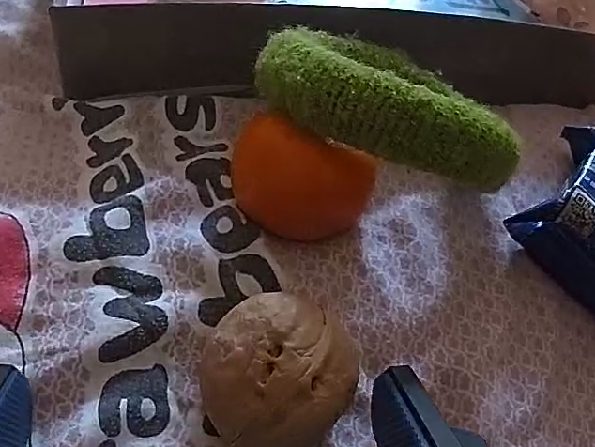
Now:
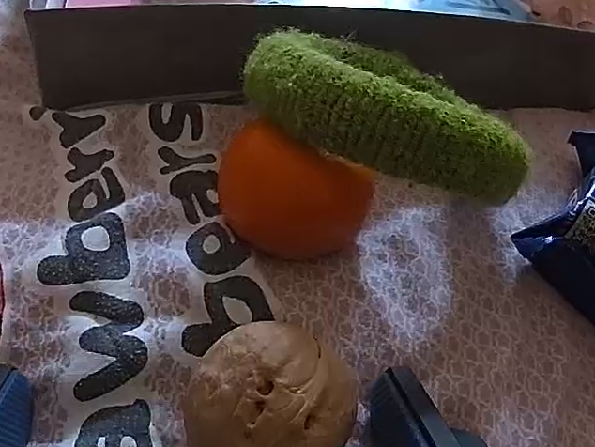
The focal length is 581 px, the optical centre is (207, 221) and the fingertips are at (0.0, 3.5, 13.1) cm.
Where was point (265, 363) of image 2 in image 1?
[275, 328]
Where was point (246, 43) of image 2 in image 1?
[257, 40]
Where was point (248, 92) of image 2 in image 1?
[259, 85]
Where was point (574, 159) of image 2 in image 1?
[566, 151]
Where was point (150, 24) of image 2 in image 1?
[166, 21]
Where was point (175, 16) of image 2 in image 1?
[190, 13]
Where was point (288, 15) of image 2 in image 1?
[297, 14]
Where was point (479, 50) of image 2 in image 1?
[478, 48]
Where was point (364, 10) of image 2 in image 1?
[370, 10]
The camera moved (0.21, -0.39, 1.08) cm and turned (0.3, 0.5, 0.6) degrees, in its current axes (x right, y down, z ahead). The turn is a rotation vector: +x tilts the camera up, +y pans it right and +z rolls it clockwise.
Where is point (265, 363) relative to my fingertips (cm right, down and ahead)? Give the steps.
Same point in image 1: (275, 328)
Lens distortion: small
With the camera's turn undone = (275, 328) rotated by (-0.3, -0.5, -0.6) degrees = (271, 330)
Disparity in y = 330 − 363 = -33 px
Pixels from centre = 330 − 221 = 109 px
Depth = (focal length × move down − pixels from centre × move ahead) / disparity = (581 × (-0.39) − 109 × 1.08) / (-33) = (-226.59 − 117.72) / (-33) = -344.31 / (-33) = 10.4 cm
Right of the camera = (x − centre x) × depth / focal length = (265 − 207) × 10.4 / 581 = 1.0 cm
Down from the camera = (y − centre y) × depth / focal length = (363 − 221) × 10.4 / 581 = 2.5 cm
Offset = (right, down, depth) − fingertips = (1.0, 2.5, 10.4) − (0.0, 3.5, 13.1) = (1.0, -1.0, -2.7) cm
Between the fingers? maybe
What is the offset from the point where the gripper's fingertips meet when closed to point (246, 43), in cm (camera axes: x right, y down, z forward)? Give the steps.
Same point in image 1: (257, 40)
Lens distortion: small
With the camera's turn undone = (257, 40) rotated by (-0.3, -0.5, -0.6) degrees = (250, 43)
Disparity in x = 250 − 246 = 4 px, too small to triangulate
Depth ≈ 17.1 cm
Right of the camera ≈ 1.2 cm
Down from the camera ≈ -5.4 cm
Offset = (right, down, depth) − fingertips = (1.2, -5.4, 17.1) − (0.0, 3.5, 13.1) = (1.2, -8.9, 4.0) cm
Between the fingers? no
